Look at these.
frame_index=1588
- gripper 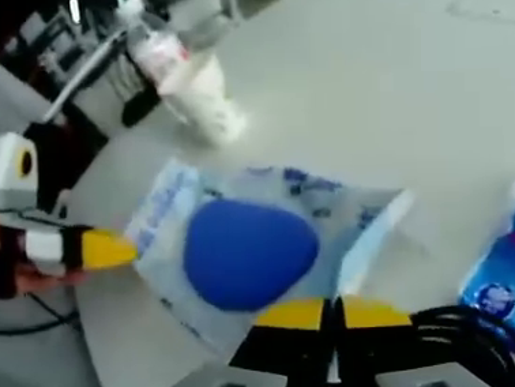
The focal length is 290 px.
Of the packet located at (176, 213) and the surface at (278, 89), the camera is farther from the surface at (278, 89).
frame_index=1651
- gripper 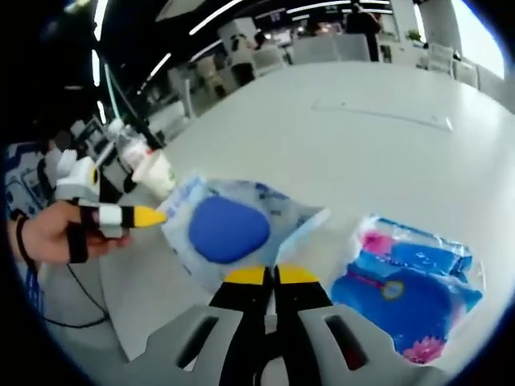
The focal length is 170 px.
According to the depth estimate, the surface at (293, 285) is 7.6 centimeters from the camera.
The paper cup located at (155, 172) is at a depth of 19.9 centimeters.
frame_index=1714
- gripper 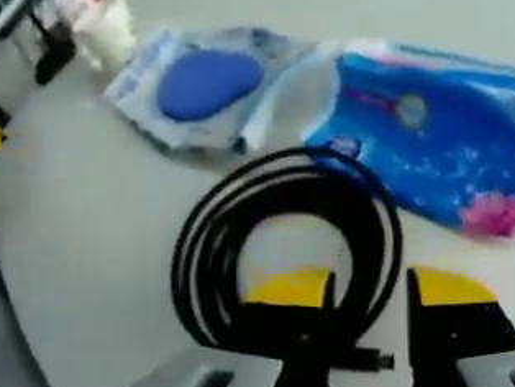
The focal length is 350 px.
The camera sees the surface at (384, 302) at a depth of 13.9 centimeters.
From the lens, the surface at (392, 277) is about 14.2 centimeters away.
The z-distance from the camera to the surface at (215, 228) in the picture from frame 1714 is 19.0 centimeters.
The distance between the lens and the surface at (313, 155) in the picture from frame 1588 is 22.0 centimeters.
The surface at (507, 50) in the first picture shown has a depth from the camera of 17.0 centimeters.
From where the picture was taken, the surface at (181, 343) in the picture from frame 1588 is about 18.2 centimeters away.
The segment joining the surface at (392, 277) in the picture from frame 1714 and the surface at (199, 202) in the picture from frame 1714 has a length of 11.9 centimeters.
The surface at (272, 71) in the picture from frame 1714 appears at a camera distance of 23.1 centimeters.
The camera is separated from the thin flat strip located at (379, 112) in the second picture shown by 23.5 centimeters.
